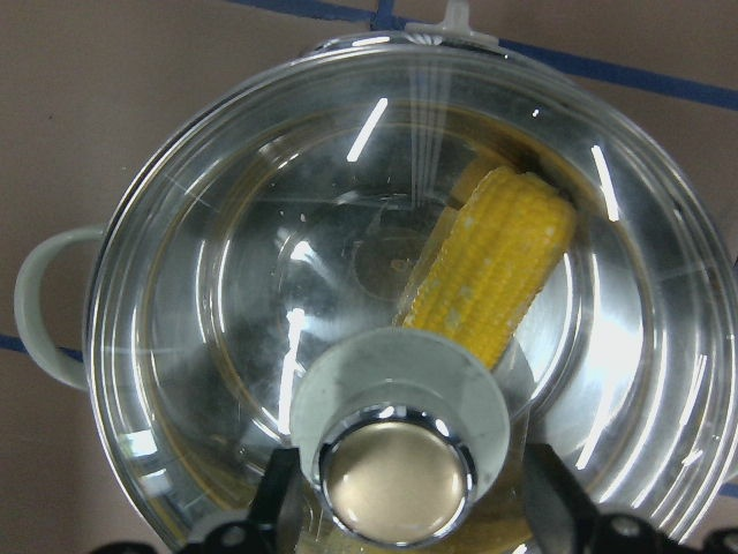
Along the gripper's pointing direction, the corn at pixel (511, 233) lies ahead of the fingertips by 7.3 centimeters.
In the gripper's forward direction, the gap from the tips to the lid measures 12.6 centimeters.
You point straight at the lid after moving 6.8 centimeters left and 6.6 centimeters up.
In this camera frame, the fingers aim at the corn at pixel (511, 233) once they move up.
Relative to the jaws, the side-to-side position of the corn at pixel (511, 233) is 4.7 centimeters right.
